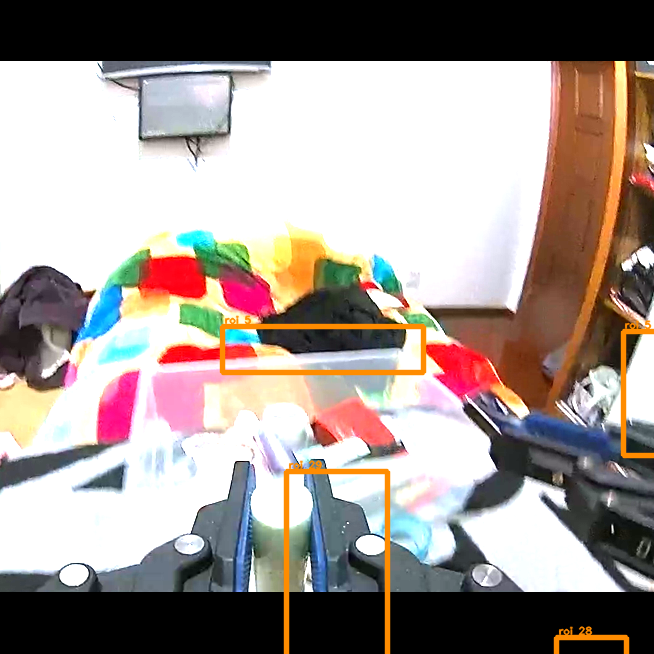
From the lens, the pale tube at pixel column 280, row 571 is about 9 centimetres away.
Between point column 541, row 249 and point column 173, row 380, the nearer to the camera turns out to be point column 173, row 380.
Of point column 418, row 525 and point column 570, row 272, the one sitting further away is point column 570, row 272.
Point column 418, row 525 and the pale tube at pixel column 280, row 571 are 18 centimetres apart.
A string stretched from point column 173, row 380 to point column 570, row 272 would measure 230 centimetres.
